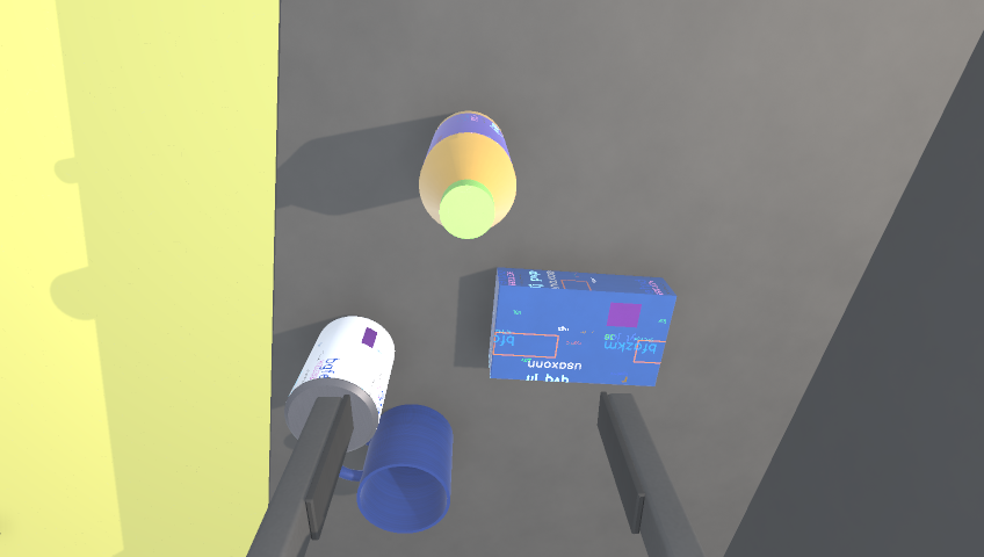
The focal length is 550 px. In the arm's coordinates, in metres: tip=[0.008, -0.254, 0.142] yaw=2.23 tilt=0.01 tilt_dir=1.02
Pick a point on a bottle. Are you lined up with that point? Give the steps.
Bottle: at (468, 170)
Where the gripper would land: (473, 219)
Gap right in the image ≈ -0.003 m
Gap up in the image ≈ 0.020 m
Image right, in the arm's axes = (cos(yaw), sin(yaw)) = (cos(2.23), sin(2.23)) = (-0.612, 0.790)
Image up, in the arm's axes = (-sin(yaw), cos(yaw)) = (-0.790, -0.612)
Move = gap right × image right + gap up × image up = -0.003 × (-0.612, 0.790) + 0.020 × (-0.790, -0.612) = (-0.014, -0.015) m
Target = tip + move = (0.008, -0.254) + (-0.014, -0.015) = (-0.006, -0.269) m
Distance to move = √((-0.014)² + (-0.015)²) = 0.021 m
Lined up (within 0.02 m)? 0.021 ≥ 0.02, so no
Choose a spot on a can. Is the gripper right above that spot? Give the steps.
Can: at (345, 369)
Where the gripper would land: (473, 219)
Gap right in the image ≈ -0.102 m
Gap up in the image ≈ -0.153 m
Image right, in the arm's axes = (cos(yaw), sin(yaw)) = (cos(2.23), sin(2.23)) = (-0.612, 0.790)
Image up, in the arm's axes = (-sin(yaw), cos(yaw)) = (-0.790, -0.612)
Move = gap right × image right + gap up × image up = -0.102 × (-0.612, 0.790) + (-0.153) × (-0.790, -0.612) = (0.183, 0.013) m
Target = tip + move = (0.008, -0.254) + (0.183, 0.013) = (0.191, -0.241) m
Distance to move = √(0.183² + 0.013²) = 0.183 m
Lined up (within 0.02 m)? 0.183 ≥ 0.02, so no
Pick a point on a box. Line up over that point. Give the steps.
Box: at (579, 326)
Where the gripper would land: (473, 219)
Gap right in the image ≈ 0.094 m
Gap up in the image ≈ -0.145 m
Image right, in the arm's axes = (cos(yaw), sin(yaw)) = (cos(2.23), sin(2.23)) = (-0.612, 0.790)
Image up, in the arm's axes = (-sin(yaw), cos(yaw)) = (-0.790, -0.612)
Move = gap right × image right + gap up × image up = 0.094 × (-0.612, 0.790) + (-0.145) × (-0.790, -0.612) = (0.057, 0.163) m
Target = tip + move = (0.008, -0.254) + (0.057, 0.163) = (0.065, -0.091) m
Distance to move = √(0.057² + 0.163²) = 0.173 m
Lined up already (within 0.02 m)? 0.173 ≥ 0.02, so no
